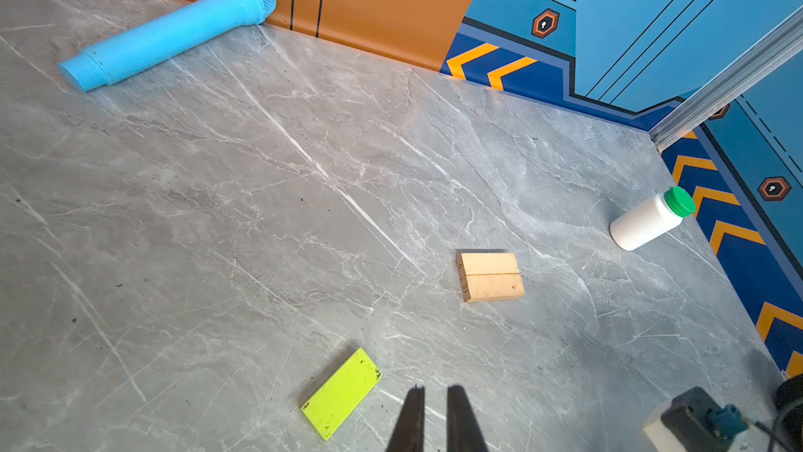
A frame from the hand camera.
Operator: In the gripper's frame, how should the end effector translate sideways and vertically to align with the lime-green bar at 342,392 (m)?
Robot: left 0.073 m and down 0.148 m
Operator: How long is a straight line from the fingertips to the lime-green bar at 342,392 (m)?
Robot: approx 0.202 m
